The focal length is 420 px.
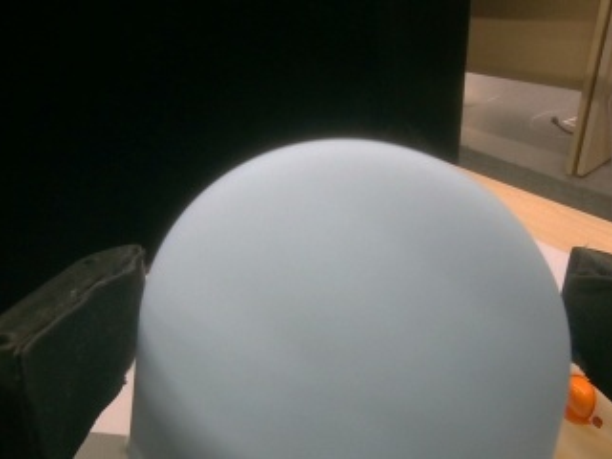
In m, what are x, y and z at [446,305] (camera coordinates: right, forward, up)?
(0.024, 0.070, -0.013)

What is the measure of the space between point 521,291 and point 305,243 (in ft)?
0.128

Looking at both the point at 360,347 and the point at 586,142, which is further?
the point at 586,142

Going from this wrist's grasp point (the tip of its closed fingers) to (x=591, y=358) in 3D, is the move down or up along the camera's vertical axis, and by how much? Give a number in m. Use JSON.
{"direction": "down", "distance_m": 0.018}

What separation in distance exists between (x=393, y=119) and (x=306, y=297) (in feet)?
4.631

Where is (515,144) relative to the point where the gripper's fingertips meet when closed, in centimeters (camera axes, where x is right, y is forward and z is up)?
(97.6, 182.5, 40.7)

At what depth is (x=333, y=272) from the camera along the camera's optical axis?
0.233ft

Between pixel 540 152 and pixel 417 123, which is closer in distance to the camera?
pixel 417 123

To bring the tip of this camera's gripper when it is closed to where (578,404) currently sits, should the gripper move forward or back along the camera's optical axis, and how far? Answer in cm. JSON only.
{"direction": "forward", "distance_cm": 6.3}

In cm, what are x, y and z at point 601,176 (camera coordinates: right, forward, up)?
(116.8, 161.7, 20.8)

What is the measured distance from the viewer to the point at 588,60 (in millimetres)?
1417

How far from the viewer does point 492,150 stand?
1.932m

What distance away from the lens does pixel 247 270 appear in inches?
2.90

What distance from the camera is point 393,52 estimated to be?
128.3 centimetres

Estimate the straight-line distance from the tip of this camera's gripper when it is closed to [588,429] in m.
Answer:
0.164

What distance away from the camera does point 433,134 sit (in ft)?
4.526

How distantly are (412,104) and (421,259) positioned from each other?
1376mm

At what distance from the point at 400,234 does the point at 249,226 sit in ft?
0.089

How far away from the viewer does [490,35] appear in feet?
5.394

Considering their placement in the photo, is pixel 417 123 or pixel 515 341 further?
pixel 417 123

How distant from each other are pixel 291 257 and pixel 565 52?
5.872 ft

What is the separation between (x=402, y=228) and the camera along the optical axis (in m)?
0.073

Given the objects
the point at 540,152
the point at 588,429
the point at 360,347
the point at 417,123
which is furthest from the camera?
the point at 540,152

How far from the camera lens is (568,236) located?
41.6cm

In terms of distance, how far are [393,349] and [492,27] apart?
1902 mm

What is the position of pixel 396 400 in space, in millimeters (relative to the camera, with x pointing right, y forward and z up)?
(15, 67, -28)

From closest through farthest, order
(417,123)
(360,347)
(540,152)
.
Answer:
(360,347)
(417,123)
(540,152)
